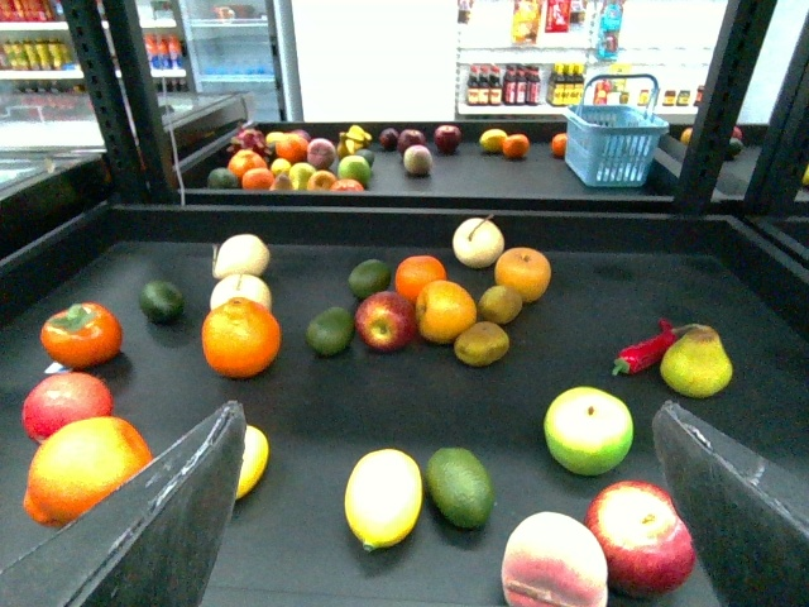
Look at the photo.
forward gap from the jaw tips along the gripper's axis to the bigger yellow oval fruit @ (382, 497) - 0.222 m
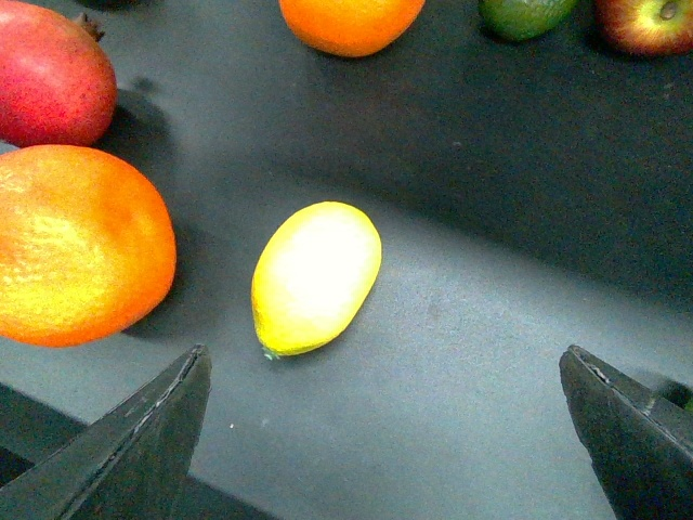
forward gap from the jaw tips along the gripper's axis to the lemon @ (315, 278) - 0.095 m
